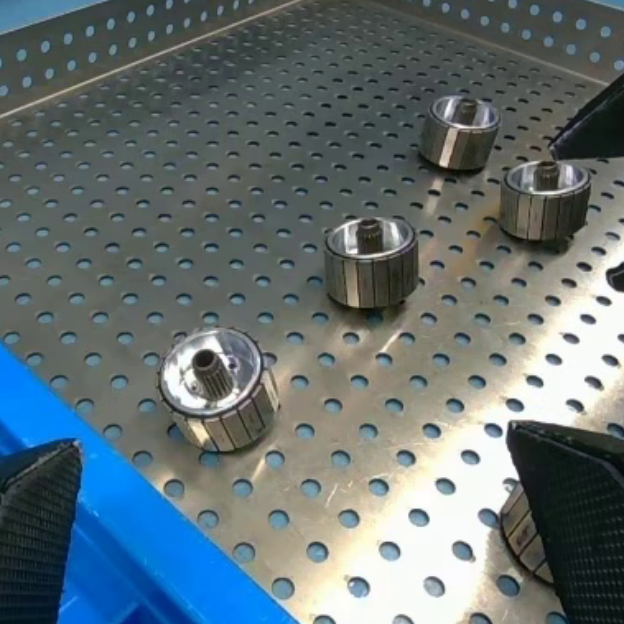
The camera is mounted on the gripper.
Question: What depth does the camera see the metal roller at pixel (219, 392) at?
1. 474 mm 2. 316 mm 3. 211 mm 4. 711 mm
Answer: 3

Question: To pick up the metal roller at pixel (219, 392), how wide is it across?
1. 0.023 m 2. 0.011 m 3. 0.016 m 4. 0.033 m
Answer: 4

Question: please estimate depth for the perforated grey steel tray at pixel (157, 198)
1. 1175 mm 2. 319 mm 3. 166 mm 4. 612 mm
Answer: 2

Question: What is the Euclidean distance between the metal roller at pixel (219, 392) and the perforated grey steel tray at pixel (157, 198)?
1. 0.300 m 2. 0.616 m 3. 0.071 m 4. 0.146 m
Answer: 4

